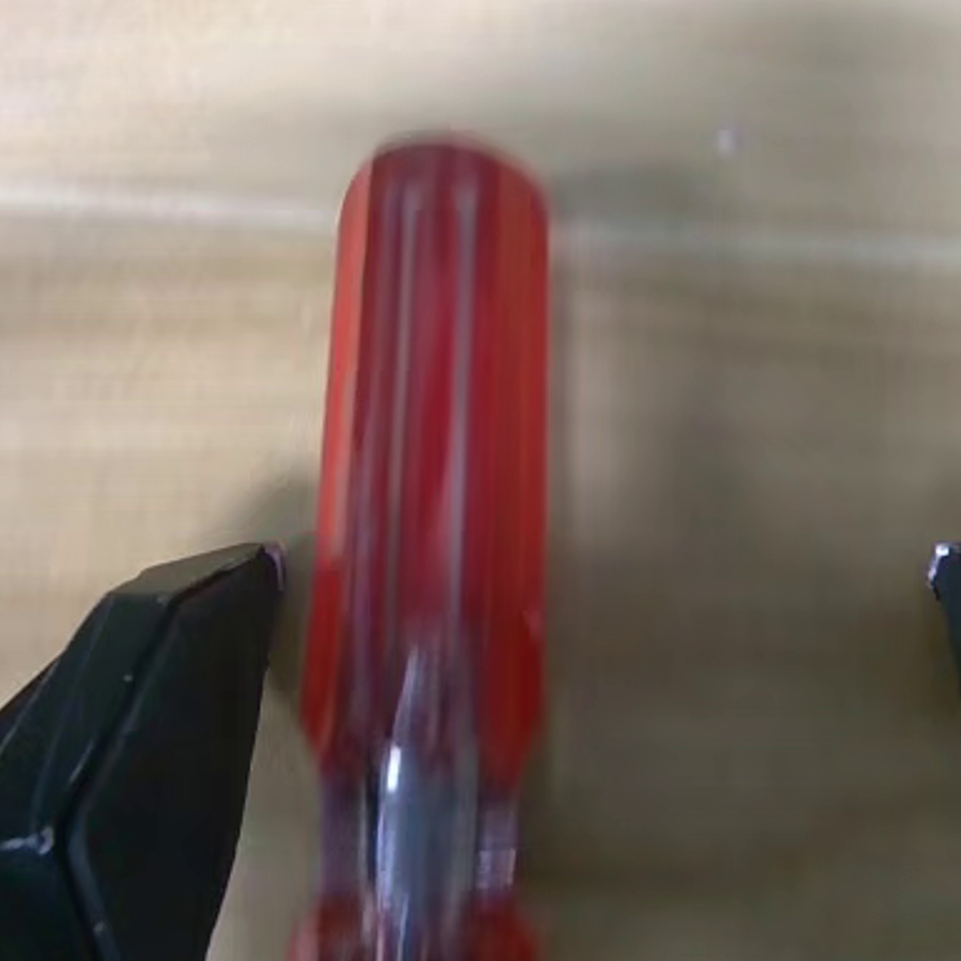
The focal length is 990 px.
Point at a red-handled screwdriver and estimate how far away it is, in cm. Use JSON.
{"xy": [424, 519], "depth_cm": 8.9}
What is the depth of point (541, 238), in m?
0.106
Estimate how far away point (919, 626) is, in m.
0.104
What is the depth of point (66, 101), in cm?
12.3
